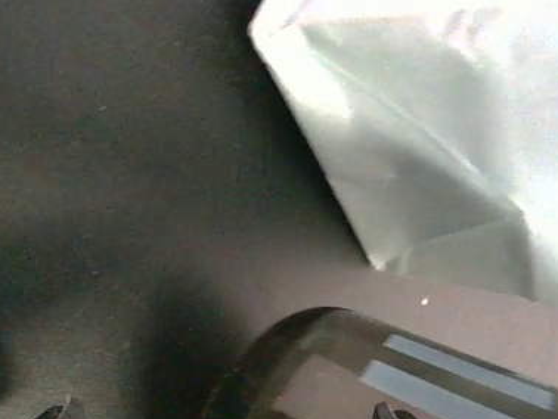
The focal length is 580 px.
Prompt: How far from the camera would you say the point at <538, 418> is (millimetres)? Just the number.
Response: 108

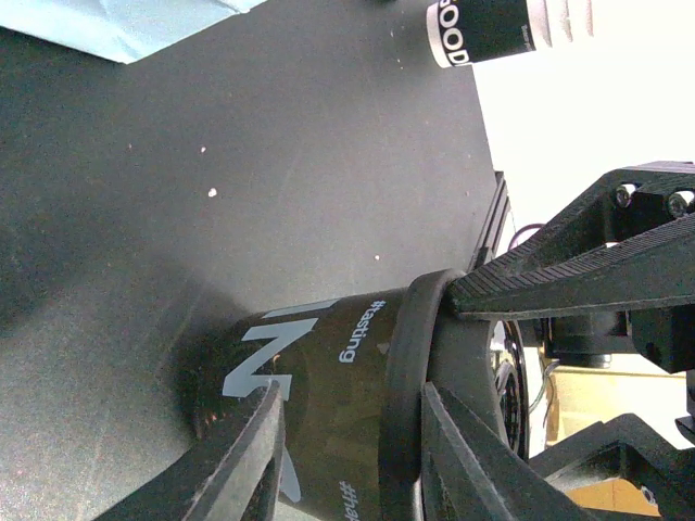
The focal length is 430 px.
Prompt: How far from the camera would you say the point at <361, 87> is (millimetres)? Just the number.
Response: 288

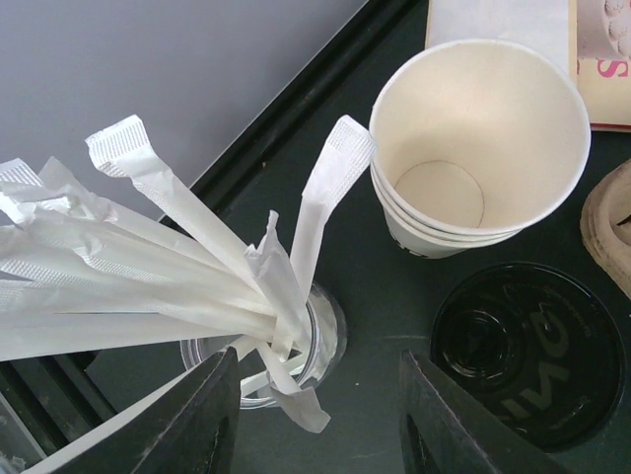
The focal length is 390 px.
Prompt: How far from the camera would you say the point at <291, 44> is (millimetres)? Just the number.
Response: 352

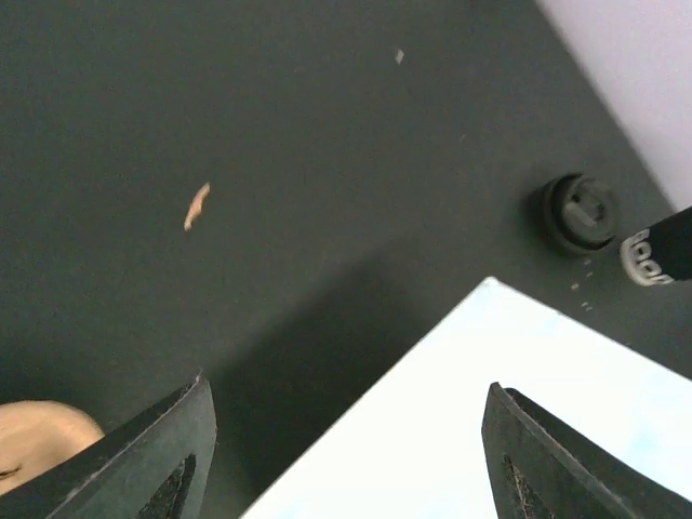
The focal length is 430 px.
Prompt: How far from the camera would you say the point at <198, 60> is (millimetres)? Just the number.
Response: 359

